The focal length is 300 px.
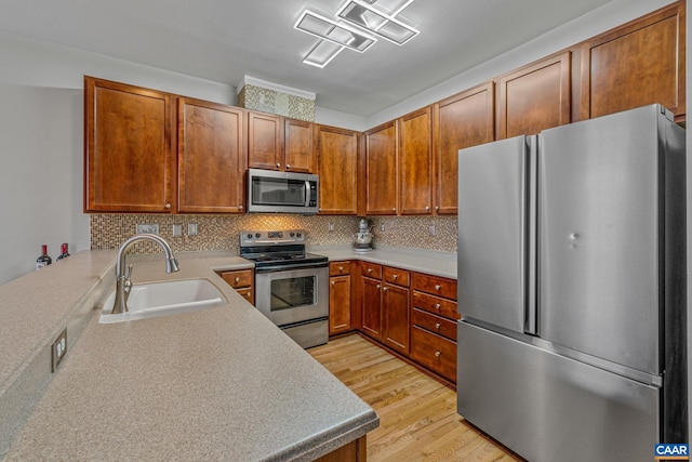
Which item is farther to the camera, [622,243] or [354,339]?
[354,339]

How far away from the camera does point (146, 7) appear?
2.00 m

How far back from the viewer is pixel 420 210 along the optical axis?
286cm

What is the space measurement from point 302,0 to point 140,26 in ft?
4.12

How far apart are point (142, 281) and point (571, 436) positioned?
7.81ft

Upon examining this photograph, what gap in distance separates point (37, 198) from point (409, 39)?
10.4 ft

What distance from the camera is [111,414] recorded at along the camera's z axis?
592 mm

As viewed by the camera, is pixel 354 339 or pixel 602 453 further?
pixel 354 339

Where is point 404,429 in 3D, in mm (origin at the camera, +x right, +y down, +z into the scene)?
(363, 1219, 1868)

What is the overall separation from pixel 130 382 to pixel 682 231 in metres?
2.05

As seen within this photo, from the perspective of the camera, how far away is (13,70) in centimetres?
233

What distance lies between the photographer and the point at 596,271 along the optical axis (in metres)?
1.32

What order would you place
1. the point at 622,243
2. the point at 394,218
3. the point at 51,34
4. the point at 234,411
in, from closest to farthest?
the point at 234,411, the point at 622,243, the point at 51,34, the point at 394,218

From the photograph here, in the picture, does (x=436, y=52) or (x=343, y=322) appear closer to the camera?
(x=436, y=52)

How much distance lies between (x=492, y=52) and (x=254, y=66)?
6.83 feet

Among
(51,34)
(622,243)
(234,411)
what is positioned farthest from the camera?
(51,34)

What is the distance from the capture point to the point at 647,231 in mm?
1193

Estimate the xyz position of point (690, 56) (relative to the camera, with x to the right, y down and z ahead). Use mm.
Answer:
(1283, -649, 1130)

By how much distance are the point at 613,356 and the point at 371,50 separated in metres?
2.53

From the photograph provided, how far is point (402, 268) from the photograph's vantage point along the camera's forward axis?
2713mm

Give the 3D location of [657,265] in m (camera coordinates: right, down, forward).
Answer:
(1.20, 0.13, 1.17)

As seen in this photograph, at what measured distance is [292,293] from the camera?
9.57ft

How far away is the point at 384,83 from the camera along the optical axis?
10.2 feet
